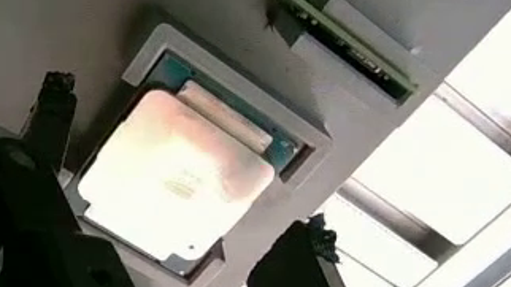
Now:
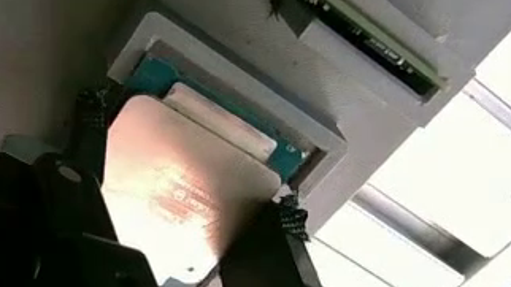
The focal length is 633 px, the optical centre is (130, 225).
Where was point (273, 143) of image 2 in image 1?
[269, 138]
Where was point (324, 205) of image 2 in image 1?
[314, 196]
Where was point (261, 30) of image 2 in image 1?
[257, 41]
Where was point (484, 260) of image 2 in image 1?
[456, 248]
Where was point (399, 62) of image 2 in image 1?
[376, 70]
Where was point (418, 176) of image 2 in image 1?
[396, 171]
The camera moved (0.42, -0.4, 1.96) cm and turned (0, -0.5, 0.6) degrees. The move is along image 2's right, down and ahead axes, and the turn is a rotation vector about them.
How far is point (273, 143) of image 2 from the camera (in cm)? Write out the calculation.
Same point in image 1: (269, 138)
Lens distortion: small
With the camera's turn undone = (269, 138) rotated by (0, 0.5, -0.6) degrees = (274, 136)
Parallax in y = 136 − 143 = -7 px, too small to triangulate
Estimated depth ≈ 14.4 cm
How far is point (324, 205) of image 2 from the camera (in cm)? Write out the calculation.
Same point in image 1: (314, 196)
Lens distortion: small
With the camera's turn undone = (314, 196) rotated by (0, 0.5, -0.6) degrees = (320, 194)
Parallax in y = 194 − 205 = -11 px
Pixels from centre = 194 − 225 = -31 px
Depth = (focal length × move down − pixels from centre × move ahead) / parallax = (633 × (-0.4) − (-31) × 1.96) / (-11) = (-253.2 − (-60.76)) / (-11) = -192.44 / (-11) = 17.5 cm
